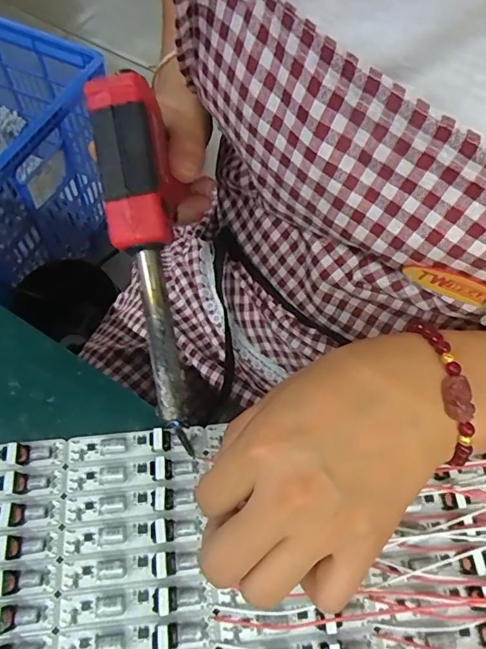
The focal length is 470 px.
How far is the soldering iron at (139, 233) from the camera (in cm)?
22.9
